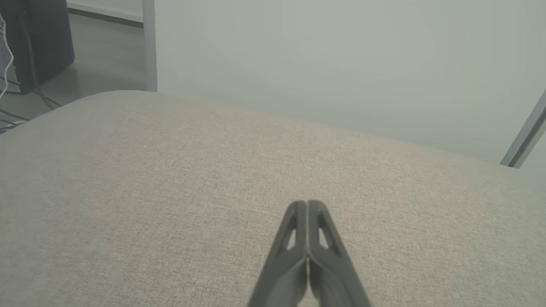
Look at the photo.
Prompt: Does the computer tower at (10, 20) fall at a range of less than 560 mm from the camera?
Response: No

Prompt: What's farther from the viewpoint: the spot at pixel (525, 176) or the spot at pixel (193, 268)?
Response: The spot at pixel (525, 176)

Prompt: Q: distance between the computer tower at (10, 20) and the spot at pixel (525, 176) in millimetres?
Response: About 1482 mm

